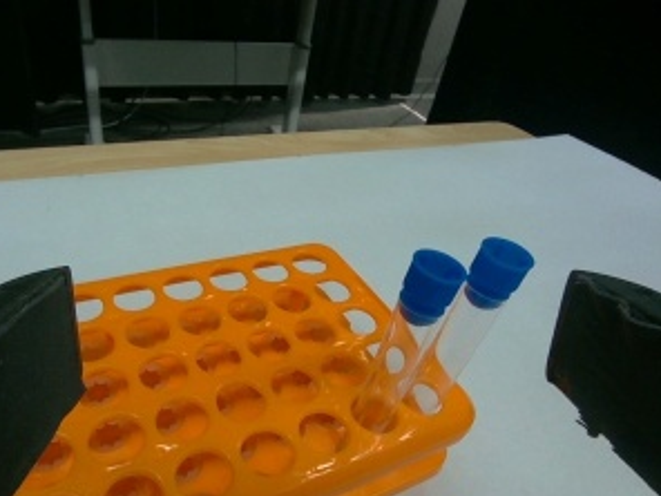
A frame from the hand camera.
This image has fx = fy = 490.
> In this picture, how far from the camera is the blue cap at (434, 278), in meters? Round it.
0.14 m
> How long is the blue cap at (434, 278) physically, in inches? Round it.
1 in
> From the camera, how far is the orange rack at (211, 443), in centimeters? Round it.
16 cm
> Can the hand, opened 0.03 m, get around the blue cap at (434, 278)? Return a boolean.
true
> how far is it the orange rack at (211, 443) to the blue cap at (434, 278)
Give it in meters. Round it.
0.09 m
